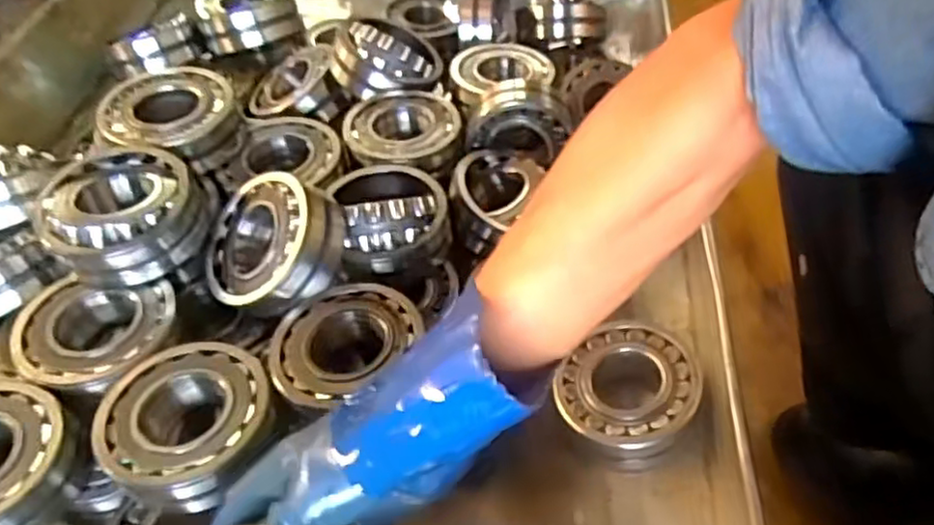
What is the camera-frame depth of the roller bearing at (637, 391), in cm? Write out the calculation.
Edges: (581, 437), (679, 339)
True span across the view ≈ 11.3 cm
Apparent span = √((679 - 581)² + (437 - 339)²) = 139 px
Focal length ≈ 690 px
Distance from the camera = focal length · true span / apparent span = 690 · 11.3 / 139 = 56.1 cm
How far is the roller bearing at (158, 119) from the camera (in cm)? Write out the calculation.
Edges: (93, 118), (243, 118)
True span across the view ≈ 14.3 cm
Apparent span = 243 - 93 = 150 px
Distance from the camera = focal length · true span / apparent span = 690 · 14.3 / 150 = 65.8 cm
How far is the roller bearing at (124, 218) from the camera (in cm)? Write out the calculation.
Edges: (32, 213), (216, 213)
True span across the view ≈ 15.4 cm
Apparent span = 216 - 32 = 184 px
Distance from the camera = focal length · true span / apparent span = 690 · 15.4 / 184 = 57.8 cm
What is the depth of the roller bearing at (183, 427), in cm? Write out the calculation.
Edges: (91, 427), (274, 427)
True span across the view ≈ 13.2 cm
Apparent span = 274 - 91 = 183 px
Distance from the camera = focal length · true span / apparent span = 690 · 13.2 / 183 = 49.8 cm
